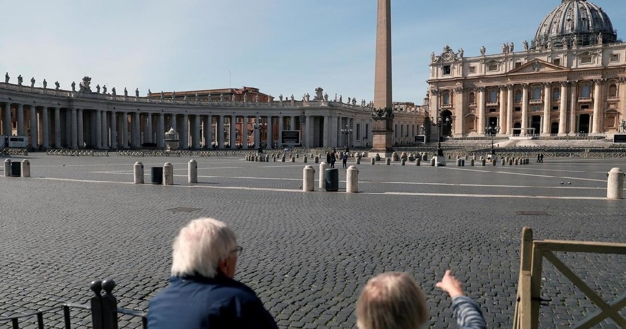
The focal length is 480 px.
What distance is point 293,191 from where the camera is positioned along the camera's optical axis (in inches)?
604

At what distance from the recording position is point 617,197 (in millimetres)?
13438

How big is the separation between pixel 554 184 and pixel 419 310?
18.2 meters

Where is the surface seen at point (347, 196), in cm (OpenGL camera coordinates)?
(101, -94, -1408)

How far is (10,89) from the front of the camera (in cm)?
5109

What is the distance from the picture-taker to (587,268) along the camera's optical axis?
20.2ft

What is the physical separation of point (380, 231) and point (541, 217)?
12.9ft

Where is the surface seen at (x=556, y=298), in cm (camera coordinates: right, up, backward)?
(257, -142, -509)

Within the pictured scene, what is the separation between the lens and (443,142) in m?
78.1

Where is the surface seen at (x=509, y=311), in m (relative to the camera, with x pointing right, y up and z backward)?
(1.94, -1.45, -4.77)

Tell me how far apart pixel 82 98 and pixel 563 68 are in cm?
7137

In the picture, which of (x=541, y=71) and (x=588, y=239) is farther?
(x=541, y=71)

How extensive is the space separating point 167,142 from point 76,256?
52.0 metres

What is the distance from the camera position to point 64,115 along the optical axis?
6134 cm

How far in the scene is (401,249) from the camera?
722 centimetres

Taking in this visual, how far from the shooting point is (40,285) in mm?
5547

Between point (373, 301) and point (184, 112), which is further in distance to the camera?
point (184, 112)

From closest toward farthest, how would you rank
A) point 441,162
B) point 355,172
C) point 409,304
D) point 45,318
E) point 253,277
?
point 409,304 → point 45,318 → point 253,277 → point 355,172 → point 441,162

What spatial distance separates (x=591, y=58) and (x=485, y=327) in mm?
88777

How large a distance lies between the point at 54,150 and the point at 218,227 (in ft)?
178

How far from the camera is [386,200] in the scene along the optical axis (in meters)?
13.0

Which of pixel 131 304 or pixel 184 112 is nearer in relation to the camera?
pixel 131 304

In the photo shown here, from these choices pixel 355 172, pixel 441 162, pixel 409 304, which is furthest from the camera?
pixel 441 162
